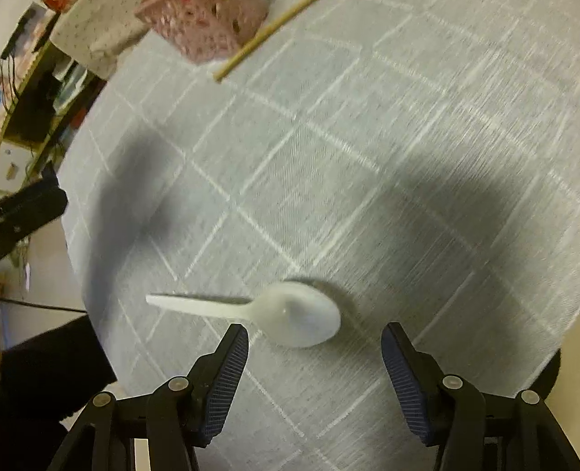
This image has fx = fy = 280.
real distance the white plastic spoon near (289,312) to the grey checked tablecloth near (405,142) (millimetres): 117
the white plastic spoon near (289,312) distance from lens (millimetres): 152
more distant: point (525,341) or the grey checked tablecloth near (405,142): grey checked tablecloth near (405,142)
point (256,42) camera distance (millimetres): 204
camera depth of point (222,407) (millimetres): 77
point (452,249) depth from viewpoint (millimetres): 126
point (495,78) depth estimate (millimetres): 126
